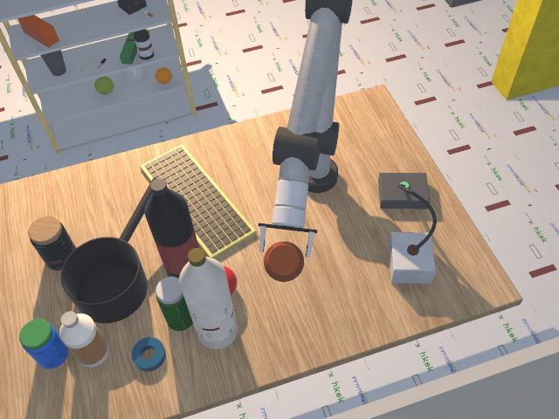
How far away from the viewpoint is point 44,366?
1.253 m

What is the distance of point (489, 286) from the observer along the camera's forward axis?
1348mm

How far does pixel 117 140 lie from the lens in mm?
2630

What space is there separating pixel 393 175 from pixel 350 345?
1.496 feet

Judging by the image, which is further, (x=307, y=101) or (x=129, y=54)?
(x=129, y=54)

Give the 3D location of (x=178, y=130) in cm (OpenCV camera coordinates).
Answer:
(-44.6, -35.0, 265.4)

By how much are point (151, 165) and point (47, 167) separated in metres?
1.177

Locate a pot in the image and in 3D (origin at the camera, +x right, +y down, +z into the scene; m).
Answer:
(107, 274), at (-0.400, 0.152, 1.399)

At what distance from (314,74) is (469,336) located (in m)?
1.226

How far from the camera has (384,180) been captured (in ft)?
4.906

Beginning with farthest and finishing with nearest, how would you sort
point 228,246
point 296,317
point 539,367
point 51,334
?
point 228,246 > point 296,317 > point 51,334 > point 539,367

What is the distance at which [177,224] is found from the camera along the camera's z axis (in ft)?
3.954

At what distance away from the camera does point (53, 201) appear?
5.051ft

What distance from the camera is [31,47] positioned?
2.230 meters

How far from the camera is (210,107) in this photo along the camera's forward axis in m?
2.731

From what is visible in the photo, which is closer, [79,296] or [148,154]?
[79,296]

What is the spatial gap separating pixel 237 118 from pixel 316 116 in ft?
4.944

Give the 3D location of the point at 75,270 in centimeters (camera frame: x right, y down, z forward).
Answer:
(-46.2, 13.8, 136.0)

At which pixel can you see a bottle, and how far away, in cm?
(83,339), 117.9 cm
